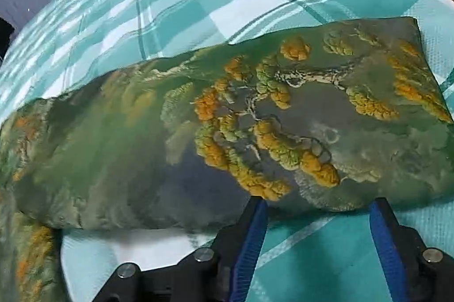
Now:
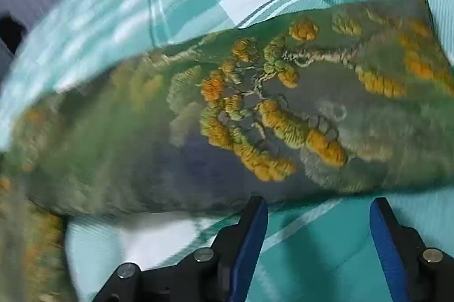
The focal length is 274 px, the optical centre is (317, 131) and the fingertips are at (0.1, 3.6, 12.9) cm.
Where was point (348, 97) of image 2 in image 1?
[340, 119]
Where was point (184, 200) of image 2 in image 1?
[181, 217]
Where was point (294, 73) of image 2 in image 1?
[286, 94]
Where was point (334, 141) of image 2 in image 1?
[327, 163]
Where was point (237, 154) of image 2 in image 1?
[233, 175]
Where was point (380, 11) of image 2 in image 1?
[371, 31]
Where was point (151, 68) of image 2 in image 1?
[143, 83]
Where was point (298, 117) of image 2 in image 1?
[292, 139]
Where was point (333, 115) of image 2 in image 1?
[326, 138]
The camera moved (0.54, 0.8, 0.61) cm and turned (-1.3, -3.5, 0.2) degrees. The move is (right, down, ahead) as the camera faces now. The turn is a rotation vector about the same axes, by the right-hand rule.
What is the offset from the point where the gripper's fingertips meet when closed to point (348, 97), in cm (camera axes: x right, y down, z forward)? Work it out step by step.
In image 1: (340, 119)
Lens distortion: small
Without the rotation = (340, 119) rotated by (1.3, 3.5, -0.2) degrees = (357, 113)
Parallax in y = 113 - 97 = 16 px
Pixels from centre = 113 - 131 = -18 px
Depth = (focal length * move down - pixels from centre * move ahead) / parallax = (274 * 0.8 - (-18) * 0.61) / 16 = (219.2 - (-10.98)) / 16 = 230.18 / 16 = 14.4 cm
Right of the camera = (x - centre x) * depth / focal length = (348 - 317) * 14.4 / 274 = 1.6 cm
Down from the camera = (y - centre y) * depth / focal length = (97 - 131) * 14.4 / 274 = -1.8 cm
Offset = (right, down, depth) - fingertips = (1.6, -1.8, 14.4) - (0.1, 3.6, 12.9) = (1.5, -5.4, 1.5) cm
Would the fingertips close on that exact spot? no
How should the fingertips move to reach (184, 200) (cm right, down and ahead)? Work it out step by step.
In image 1: (181, 217)
Lens distortion: too large to triangulate
Depth ~ 14.0 cm
Right of the camera ~ -7.6 cm
Down from the camera ~ 3.9 cm
Offset = (right, down, depth) - fingertips = (-7.6, 3.9, 14.0) - (0.1, 3.6, 12.9) = (-7.7, 0.3, 1.1) cm
Would the fingertips close on that exact spot? no
